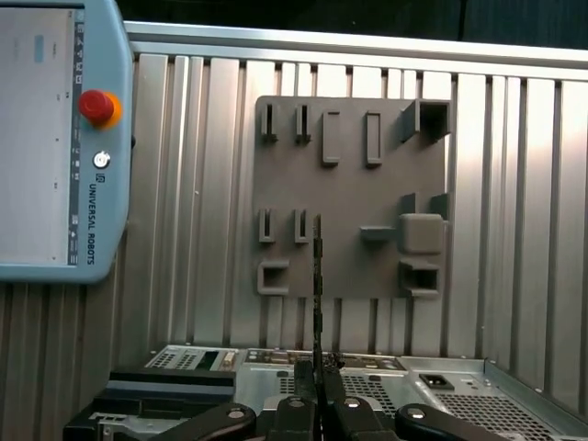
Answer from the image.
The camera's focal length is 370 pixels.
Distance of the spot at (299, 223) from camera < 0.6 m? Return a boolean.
true
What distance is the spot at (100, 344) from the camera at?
The depth is 38.8 cm.
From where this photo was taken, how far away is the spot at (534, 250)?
Its depth is about 40.0 cm.
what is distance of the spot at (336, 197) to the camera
39.1 cm or so.
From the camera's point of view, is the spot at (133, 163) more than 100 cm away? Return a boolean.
false
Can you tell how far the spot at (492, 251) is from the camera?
I'd say 39.9 cm.
